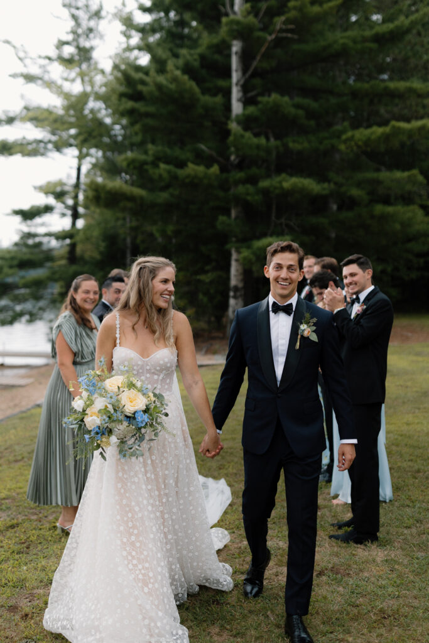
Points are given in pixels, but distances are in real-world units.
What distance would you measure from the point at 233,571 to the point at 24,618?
1.43 meters

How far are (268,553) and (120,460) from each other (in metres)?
1.25

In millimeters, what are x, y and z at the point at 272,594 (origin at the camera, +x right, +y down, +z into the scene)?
(388, 1812, 3586)

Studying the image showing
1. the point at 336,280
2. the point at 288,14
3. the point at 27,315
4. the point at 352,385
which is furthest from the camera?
the point at 27,315

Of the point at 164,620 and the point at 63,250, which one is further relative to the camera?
the point at 63,250

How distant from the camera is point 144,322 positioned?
3.43 meters

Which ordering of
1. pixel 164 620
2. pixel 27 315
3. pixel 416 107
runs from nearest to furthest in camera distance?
pixel 164 620, pixel 416 107, pixel 27 315

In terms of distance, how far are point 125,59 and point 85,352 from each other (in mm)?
17546

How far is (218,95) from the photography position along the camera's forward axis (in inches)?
647

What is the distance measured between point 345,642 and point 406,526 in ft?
5.60

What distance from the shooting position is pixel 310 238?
53.6 ft

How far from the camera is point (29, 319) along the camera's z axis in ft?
79.0

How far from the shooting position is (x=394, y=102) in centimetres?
1791

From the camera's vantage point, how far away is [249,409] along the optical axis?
3.34m

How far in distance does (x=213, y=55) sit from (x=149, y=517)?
17408mm

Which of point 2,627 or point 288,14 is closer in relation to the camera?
point 2,627

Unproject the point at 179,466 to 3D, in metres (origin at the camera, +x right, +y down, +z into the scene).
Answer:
(-0.23, 0.94, 3.50)

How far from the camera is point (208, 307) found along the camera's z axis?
20344 millimetres

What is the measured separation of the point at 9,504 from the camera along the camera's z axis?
5543 millimetres

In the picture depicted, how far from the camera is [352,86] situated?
54.3ft

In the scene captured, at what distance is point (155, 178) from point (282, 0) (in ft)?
22.4

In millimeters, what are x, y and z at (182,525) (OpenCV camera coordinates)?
(-207, 1319, 3484)

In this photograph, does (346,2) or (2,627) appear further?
(346,2)
